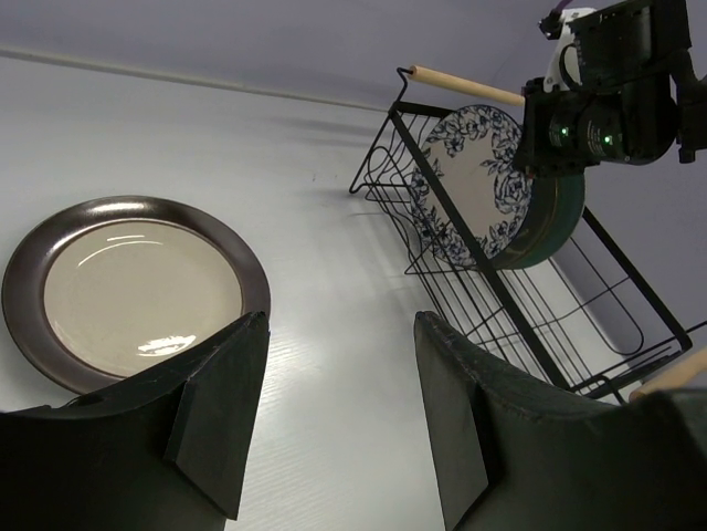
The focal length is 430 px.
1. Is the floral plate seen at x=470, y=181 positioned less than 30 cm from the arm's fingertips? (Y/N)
N
